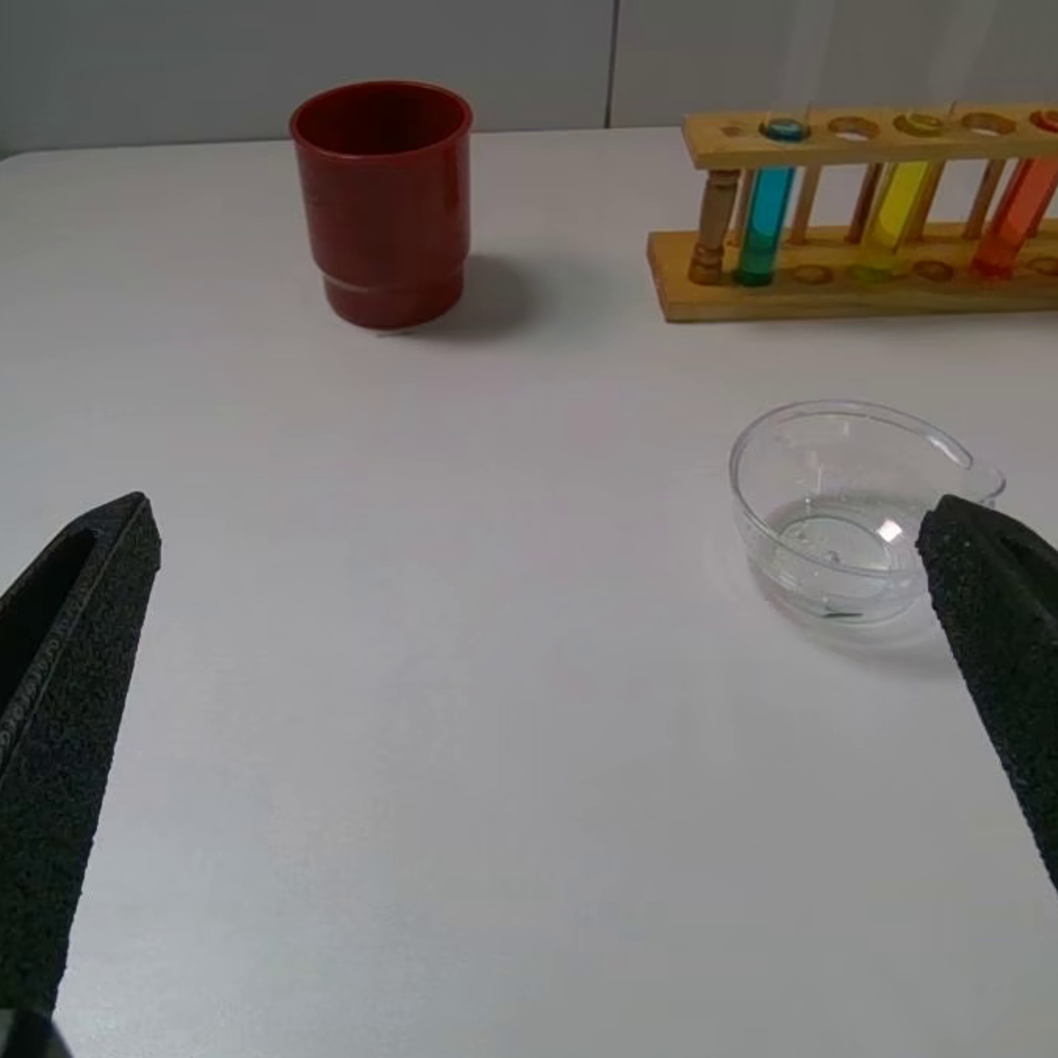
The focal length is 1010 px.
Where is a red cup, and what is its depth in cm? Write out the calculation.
Position in the image: (381, 130)
Opposite edges: (381, 82), (381, 327)
Apparent size = 327 - 82 = 245 px
True size: about 11.6 cm
Depth = focal length * true size / apparent size = 1010 * 11.6 / 245 = 47.8 cm
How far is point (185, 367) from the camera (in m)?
0.468
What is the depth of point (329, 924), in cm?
29.1
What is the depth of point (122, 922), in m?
0.293
